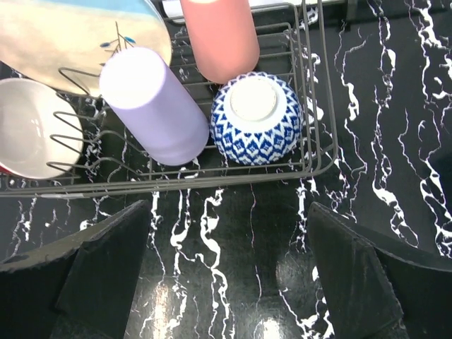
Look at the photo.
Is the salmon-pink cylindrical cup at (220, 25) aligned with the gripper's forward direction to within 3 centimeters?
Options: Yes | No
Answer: Yes
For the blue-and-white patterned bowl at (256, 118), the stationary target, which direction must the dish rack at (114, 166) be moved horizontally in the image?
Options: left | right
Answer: right
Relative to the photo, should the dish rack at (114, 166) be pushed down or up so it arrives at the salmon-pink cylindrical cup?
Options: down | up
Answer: up
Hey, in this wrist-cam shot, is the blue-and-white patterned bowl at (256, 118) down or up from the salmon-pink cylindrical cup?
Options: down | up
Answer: down
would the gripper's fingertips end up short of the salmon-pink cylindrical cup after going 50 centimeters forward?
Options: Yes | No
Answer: No
